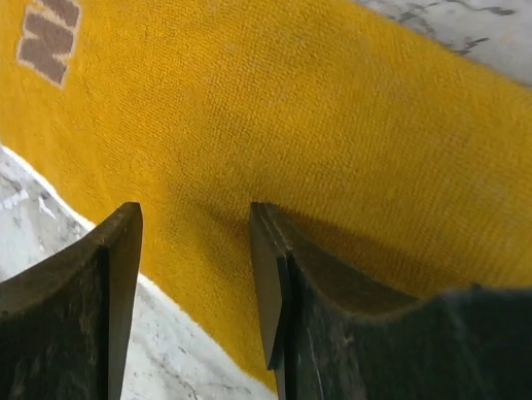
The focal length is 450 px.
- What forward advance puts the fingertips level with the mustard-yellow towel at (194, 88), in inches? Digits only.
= 1.4
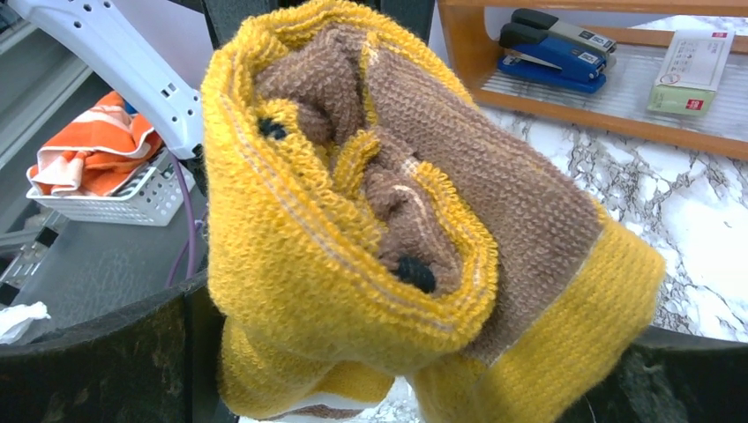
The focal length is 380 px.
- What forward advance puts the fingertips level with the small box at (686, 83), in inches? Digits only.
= 10.7
